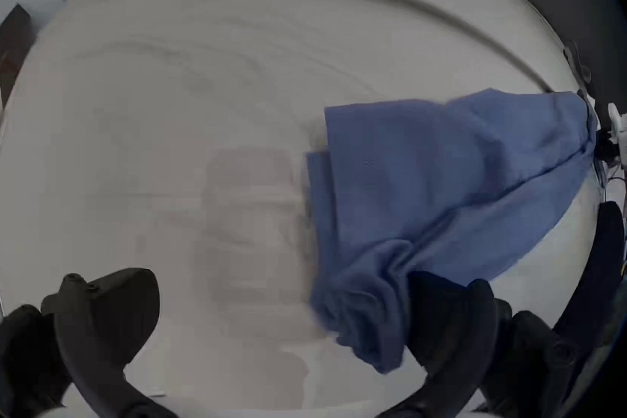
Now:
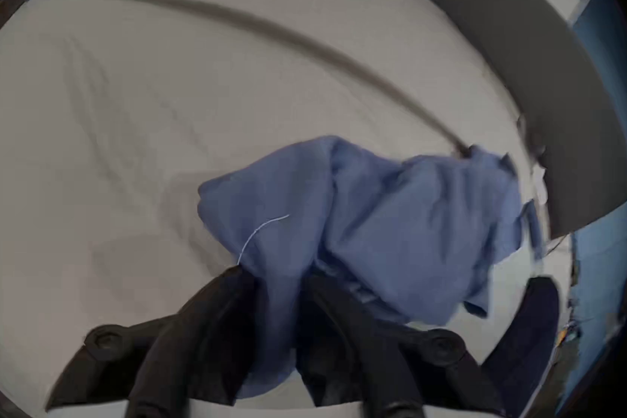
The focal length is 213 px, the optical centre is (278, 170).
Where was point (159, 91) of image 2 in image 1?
[319, 75]
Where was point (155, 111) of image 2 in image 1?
[332, 98]
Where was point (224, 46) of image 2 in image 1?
[349, 15]
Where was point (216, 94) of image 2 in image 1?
[382, 69]
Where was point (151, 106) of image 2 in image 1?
[321, 93]
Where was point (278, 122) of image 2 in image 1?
[445, 89]
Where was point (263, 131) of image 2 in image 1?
[440, 101]
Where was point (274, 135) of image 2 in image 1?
[448, 103]
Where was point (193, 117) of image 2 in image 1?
[377, 97]
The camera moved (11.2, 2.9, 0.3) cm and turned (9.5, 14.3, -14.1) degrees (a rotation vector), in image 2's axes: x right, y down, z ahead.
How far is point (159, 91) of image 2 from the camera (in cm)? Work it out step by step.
Same point in image 1: (319, 75)
Lens distortion: too large to triangulate
Estimated depth ~ 16.3 cm
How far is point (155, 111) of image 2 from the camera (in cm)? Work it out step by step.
Same point in image 1: (332, 98)
Lens distortion: too large to triangulate
Estimated depth ~ 15.5 cm
